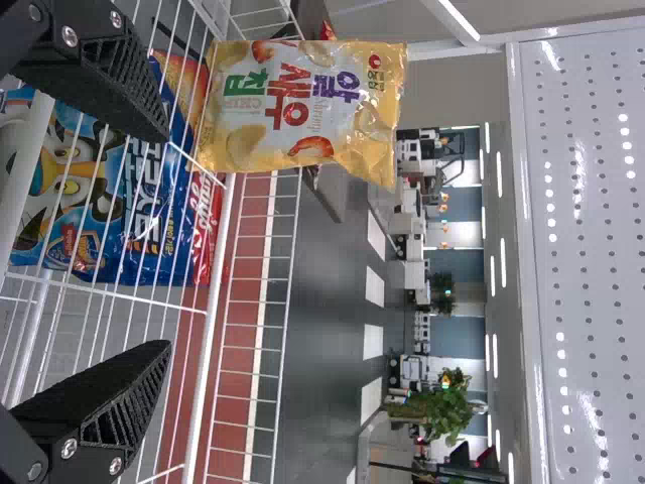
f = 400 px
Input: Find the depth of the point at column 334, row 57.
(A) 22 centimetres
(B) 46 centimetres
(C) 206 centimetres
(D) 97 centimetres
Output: B
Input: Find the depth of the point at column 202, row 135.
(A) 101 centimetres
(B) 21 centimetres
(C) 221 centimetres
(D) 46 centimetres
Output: D
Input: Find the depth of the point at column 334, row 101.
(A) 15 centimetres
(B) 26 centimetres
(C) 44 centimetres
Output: C
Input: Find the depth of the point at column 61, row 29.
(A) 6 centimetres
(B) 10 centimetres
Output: B
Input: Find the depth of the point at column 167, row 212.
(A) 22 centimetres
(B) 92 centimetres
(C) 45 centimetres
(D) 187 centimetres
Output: C
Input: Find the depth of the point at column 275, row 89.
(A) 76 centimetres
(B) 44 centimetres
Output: B
